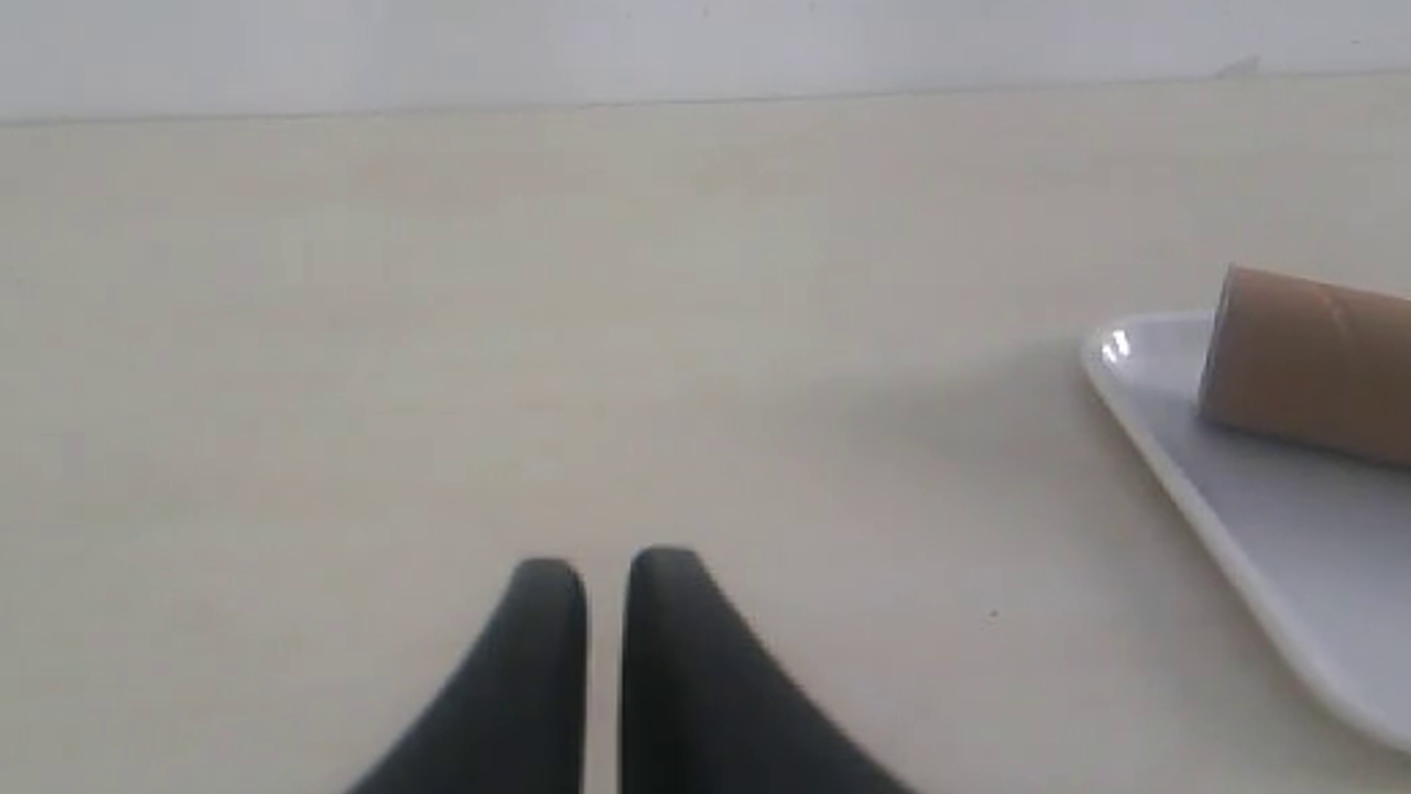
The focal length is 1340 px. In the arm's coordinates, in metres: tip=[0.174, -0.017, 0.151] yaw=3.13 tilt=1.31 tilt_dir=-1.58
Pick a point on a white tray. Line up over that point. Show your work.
White tray: pixel (1352, 557)
Going straight down, the gripper lands: below the image
Offset right in the image ~ 0.211 m
Offset up in the image ~ 0.200 m
Image right, in the arm's axes = (cos(yaw), sin(yaw)) = (cos(3.13), sin(3.13)) = (-1.000, 0.012)
Image up, in the arm's axes = (-sin(yaw), cos(yaw)) = (-0.012, -1.000)
Move = offset right * image right + offset up * image up = 0.211 * (-1.000, 0.012) + 0.200 * (-0.012, -1.000) = (-0.213, -0.197) m
Target = tip + move = (0.174, -0.017) + (-0.213, -0.197) = (-0.039, -0.214) m
Distance to move = sqrt((-0.213)**2 + (-0.197)**2) = 0.290 m
Lined up to begin with (within 0.02 m)? 0.290 >= 0.02, so no
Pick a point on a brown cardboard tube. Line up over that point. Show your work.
Brown cardboard tube: pixel (1368, 375)
Going straight down, the gripper lands: below the image
Offset right in the image ~ 0.223 m
Offset up in the image ~ 0.243 m
Image right, in the arm's axes = (cos(yaw), sin(yaw)) = (cos(3.13), sin(3.13)) = (-1.000, 0.012)
Image up, in the arm's axes = (-sin(yaw), cos(yaw)) = (-0.012, -1.000)
Move = offset right * image right + offset up * image up = 0.223 * (-1.000, 0.012) + 0.243 * (-0.012, -1.000) = (-0.226, -0.240) m
Target = tip + move = (0.174, -0.017) + (-0.226, -0.240) = (-0.052, -0.257) m
Distance to move = sqrt((-0.226)**2 + (-0.240)**2) = 0.330 m
Lined up to begin with (within 0.02 m)? 0.330 >= 0.02, so no
